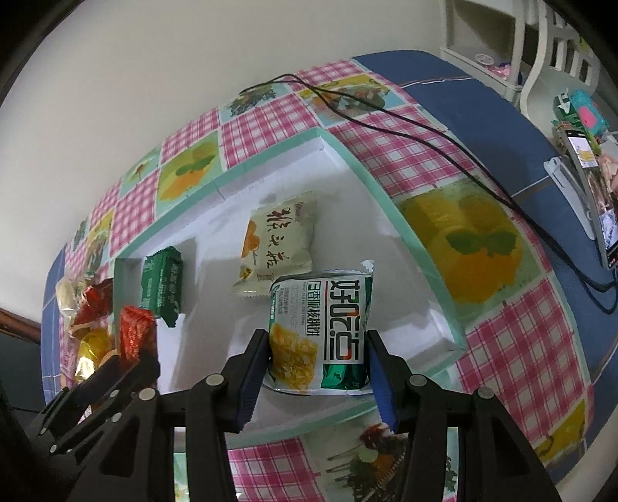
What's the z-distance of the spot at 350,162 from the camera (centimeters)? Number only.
19
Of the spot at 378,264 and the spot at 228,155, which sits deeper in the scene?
spot at 228,155
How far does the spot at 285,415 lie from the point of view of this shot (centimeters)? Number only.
15
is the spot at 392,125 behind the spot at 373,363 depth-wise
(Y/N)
Y
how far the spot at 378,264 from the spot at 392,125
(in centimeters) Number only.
17
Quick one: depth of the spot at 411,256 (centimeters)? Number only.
16
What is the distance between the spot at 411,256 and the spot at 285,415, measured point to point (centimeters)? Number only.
15
